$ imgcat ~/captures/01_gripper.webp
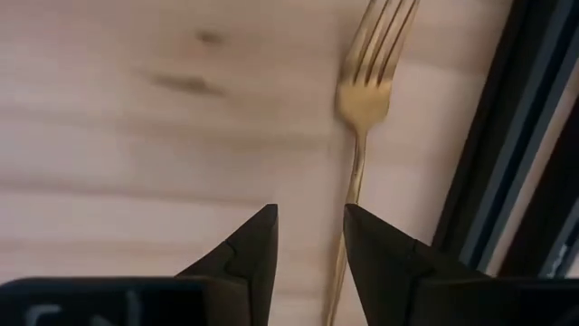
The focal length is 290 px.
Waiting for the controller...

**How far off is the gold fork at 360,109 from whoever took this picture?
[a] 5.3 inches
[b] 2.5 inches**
[a] 5.3 inches

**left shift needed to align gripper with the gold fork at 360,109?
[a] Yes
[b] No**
[b] No

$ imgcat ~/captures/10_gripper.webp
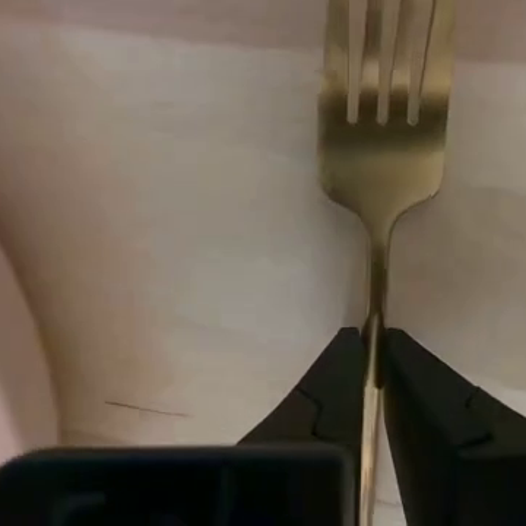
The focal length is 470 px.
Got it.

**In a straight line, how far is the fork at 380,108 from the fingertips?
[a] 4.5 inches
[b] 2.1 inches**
[b] 2.1 inches

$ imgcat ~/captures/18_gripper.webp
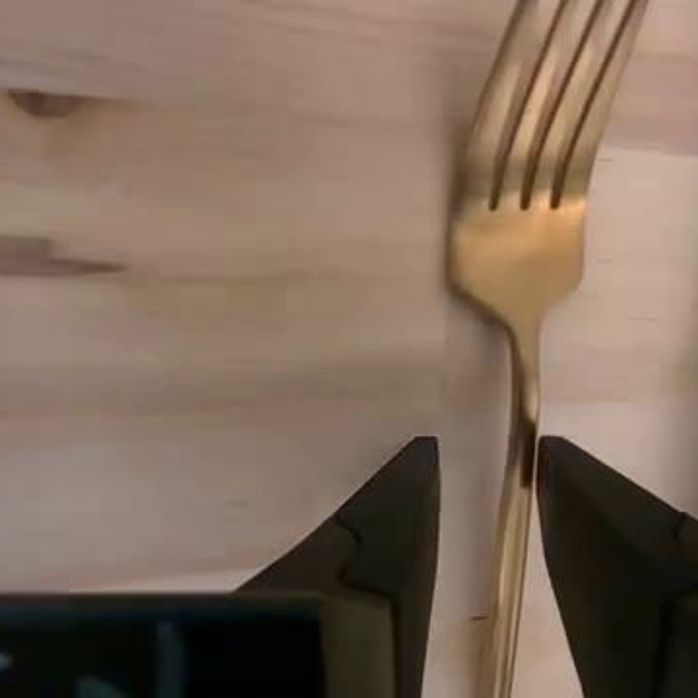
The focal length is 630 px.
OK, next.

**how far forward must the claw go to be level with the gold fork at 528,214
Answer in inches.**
0.3 inches

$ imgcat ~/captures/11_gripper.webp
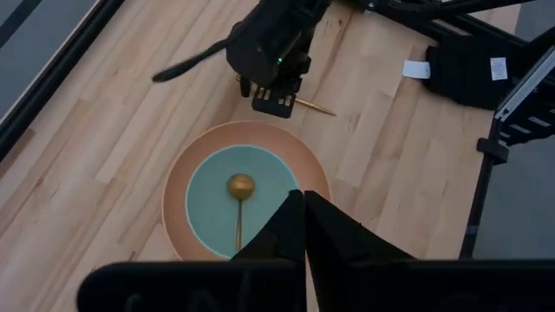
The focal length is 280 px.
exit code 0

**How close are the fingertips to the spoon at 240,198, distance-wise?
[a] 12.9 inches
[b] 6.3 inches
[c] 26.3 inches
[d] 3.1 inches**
[a] 12.9 inches

